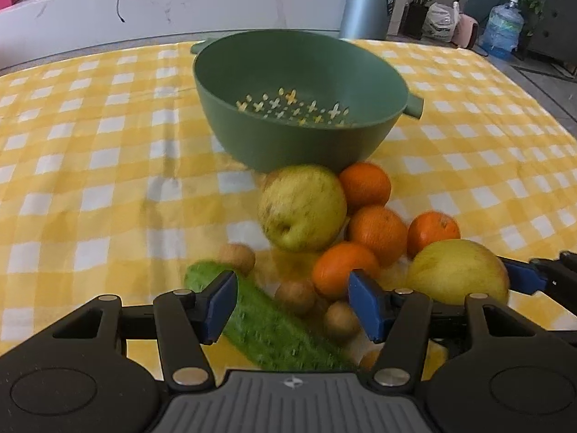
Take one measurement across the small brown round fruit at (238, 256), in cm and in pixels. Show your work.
True size ≈ 2.6 cm
Opposite edges: (220, 247), (254, 265)
Size in the image = √((254 − 220)² + (265 − 247)²) = 38 px
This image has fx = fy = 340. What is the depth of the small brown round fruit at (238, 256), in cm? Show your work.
Distance from the camera = focal length × true size / size in the image = 340 × 2.6 / 38 = 23.3 cm
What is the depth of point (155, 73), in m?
0.416
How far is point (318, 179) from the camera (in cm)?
22.8
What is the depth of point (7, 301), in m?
0.182
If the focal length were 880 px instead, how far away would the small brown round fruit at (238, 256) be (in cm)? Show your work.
Distance from the camera = focal length × true size / size in the image = 880 × 2.6 / 38 = 60.2 cm
